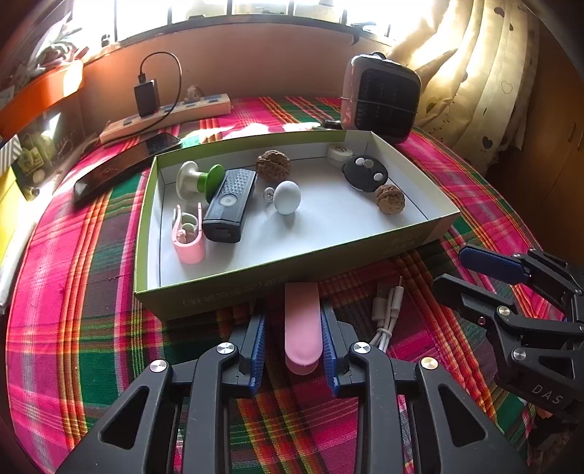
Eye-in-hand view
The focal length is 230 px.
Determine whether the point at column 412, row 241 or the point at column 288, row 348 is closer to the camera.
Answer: the point at column 288, row 348
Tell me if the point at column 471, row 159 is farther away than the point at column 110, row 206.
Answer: yes
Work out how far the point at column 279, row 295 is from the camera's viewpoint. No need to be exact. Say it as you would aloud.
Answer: fourteen centimetres
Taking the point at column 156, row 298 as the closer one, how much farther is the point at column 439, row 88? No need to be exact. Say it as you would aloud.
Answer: thirty-four centimetres
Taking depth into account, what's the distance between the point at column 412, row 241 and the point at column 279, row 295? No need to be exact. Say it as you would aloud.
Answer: eleven centimetres
